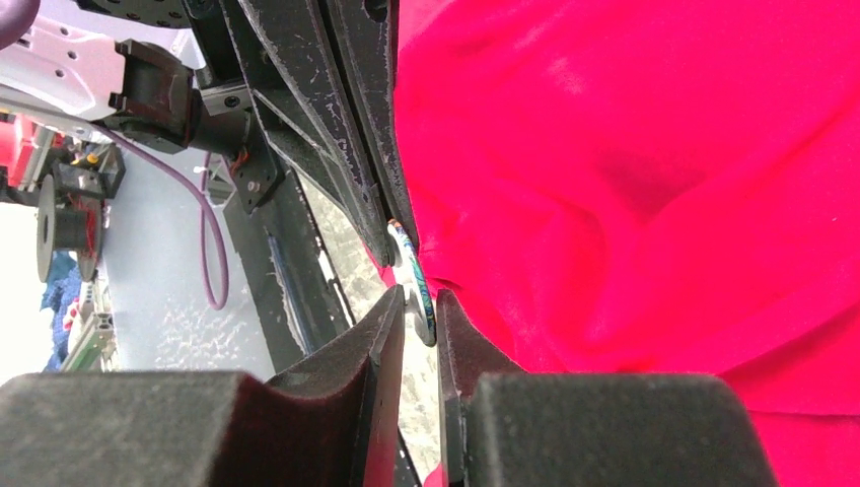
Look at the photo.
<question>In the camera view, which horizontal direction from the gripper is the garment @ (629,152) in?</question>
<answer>Right</answer>
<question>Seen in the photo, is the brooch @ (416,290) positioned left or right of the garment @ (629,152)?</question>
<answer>Left</answer>
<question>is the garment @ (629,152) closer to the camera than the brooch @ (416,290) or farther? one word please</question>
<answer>Farther</answer>
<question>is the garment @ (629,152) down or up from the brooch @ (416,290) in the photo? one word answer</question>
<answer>Up</answer>
